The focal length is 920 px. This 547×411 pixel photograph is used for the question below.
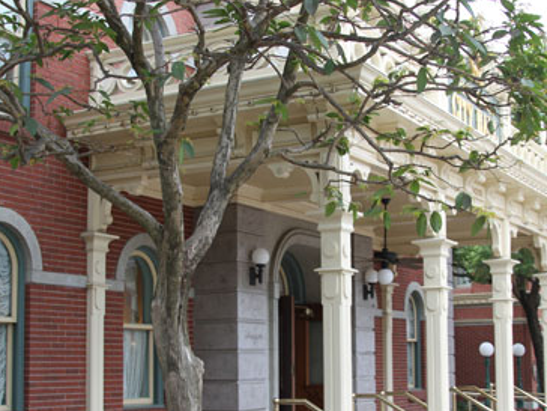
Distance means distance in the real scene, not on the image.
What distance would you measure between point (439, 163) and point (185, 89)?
18.0 feet

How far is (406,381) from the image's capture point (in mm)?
18223

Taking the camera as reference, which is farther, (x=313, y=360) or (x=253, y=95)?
(x=313, y=360)

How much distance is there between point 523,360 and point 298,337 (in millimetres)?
16989

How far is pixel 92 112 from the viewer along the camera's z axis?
35.4 feet

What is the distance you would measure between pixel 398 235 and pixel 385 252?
8.77 ft

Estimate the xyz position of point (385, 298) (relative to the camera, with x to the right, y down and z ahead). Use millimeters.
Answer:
(2139, 1779, 17506)

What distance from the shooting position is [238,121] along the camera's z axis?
9.89m

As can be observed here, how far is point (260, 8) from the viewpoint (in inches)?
279

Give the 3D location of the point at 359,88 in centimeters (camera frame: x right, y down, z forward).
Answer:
(79, -107, 844)

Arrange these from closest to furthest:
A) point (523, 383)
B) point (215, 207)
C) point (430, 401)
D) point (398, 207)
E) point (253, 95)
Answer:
point (215, 207)
point (253, 95)
point (430, 401)
point (398, 207)
point (523, 383)

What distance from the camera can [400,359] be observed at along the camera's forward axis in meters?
18.0

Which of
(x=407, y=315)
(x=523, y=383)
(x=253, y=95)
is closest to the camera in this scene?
(x=253, y=95)

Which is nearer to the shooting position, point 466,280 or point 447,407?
point 447,407

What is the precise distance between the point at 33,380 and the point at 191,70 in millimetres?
3866

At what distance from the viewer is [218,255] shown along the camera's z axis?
1290 centimetres

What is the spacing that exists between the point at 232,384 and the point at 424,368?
8026 millimetres

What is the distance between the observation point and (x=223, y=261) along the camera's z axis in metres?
12.9

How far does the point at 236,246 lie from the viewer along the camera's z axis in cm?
1279

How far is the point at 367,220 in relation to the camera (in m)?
16.0

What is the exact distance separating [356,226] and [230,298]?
4.17 m

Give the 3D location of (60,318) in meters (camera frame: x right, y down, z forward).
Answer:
(-2.48, 1.31, 10.76)
